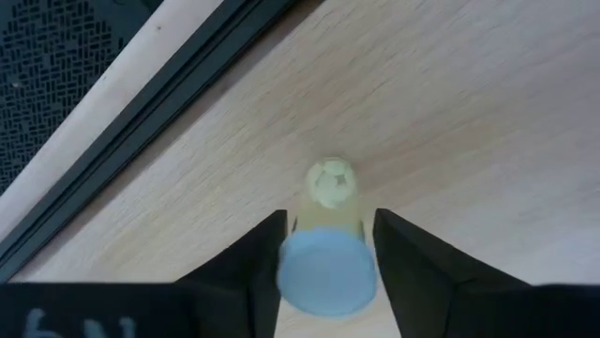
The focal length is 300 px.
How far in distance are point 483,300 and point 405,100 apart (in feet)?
0.267

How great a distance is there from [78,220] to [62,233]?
19mm

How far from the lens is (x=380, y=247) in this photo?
0.096 metres

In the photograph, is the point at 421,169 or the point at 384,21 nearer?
the point at 384,21

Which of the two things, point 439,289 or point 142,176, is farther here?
point 142,176

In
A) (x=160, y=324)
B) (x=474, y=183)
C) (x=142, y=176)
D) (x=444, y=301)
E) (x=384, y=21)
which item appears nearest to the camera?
(x=160, y=324)

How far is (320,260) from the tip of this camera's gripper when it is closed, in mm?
30

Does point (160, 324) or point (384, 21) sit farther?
point (384, 21)

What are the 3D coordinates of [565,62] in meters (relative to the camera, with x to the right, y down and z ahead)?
(0.089, -0.037, 0.102)

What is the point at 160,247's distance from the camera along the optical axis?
0.541 feet

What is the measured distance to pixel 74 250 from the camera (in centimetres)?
17.7

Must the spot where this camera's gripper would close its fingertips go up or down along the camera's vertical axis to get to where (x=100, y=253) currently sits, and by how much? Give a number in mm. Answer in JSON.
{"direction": "down", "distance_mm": 29}

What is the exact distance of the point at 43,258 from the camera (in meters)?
0.190

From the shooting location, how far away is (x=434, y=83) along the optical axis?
0.362 ft

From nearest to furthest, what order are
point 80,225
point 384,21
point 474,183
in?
point 384,21 → point 474,183 → point 80,225

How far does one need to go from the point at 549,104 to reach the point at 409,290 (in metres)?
0.088

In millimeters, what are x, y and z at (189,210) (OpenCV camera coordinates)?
(-56, 20, 151)

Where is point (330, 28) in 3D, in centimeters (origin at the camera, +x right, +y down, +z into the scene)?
(1.0, -5.1, 10.8)

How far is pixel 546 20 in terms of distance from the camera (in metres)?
0.097

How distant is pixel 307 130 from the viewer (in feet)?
0.411

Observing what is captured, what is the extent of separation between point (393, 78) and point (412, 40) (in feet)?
0.045

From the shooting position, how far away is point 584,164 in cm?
11.6

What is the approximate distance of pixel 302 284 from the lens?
82 mm

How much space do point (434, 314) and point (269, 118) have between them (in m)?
0.090

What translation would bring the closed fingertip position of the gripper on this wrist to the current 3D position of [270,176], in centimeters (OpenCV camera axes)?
(-2.5, -1.6, 2.8)

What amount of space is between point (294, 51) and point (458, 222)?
0.332 ft

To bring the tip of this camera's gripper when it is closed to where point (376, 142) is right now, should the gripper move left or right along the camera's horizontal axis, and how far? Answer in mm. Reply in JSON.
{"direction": "right", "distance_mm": 19}
